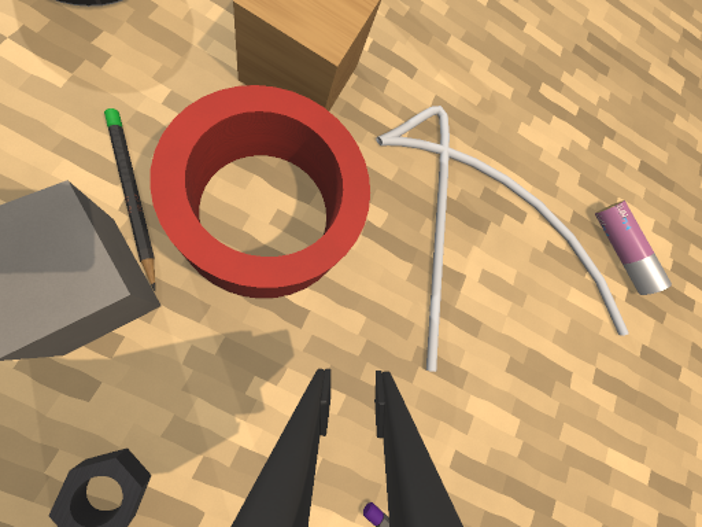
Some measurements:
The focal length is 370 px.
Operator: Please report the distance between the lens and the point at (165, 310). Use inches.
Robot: 8.0 inches.
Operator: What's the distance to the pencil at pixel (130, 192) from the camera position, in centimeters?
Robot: 20.5 centimeters.
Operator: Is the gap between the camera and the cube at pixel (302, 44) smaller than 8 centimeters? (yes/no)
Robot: No.
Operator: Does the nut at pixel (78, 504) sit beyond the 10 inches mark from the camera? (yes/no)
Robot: No.
